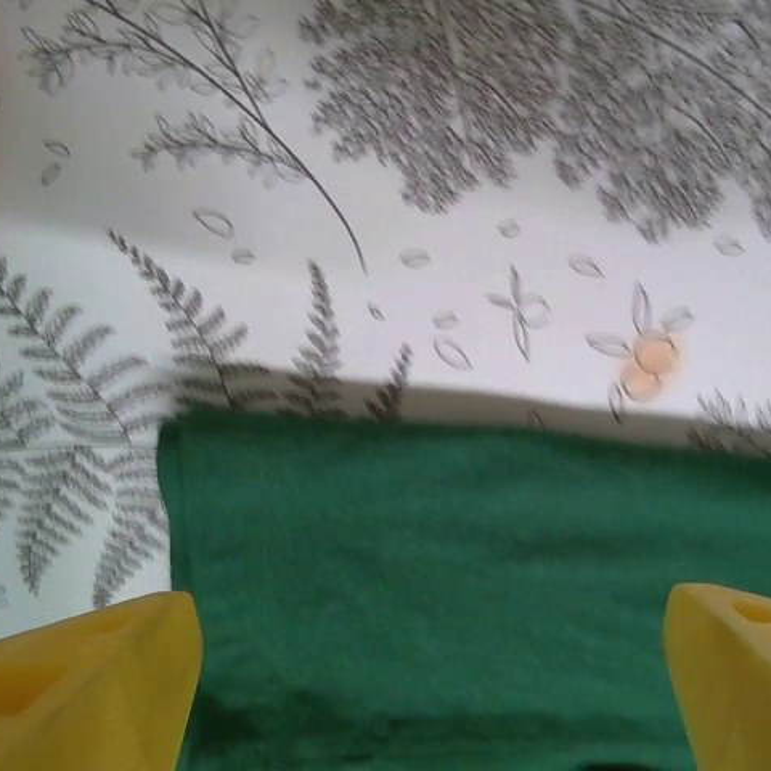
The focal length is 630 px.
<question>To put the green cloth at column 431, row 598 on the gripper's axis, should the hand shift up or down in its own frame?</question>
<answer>Down.</answer>
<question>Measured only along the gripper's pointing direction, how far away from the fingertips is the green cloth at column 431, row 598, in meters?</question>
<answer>0.057 meters.</answer>
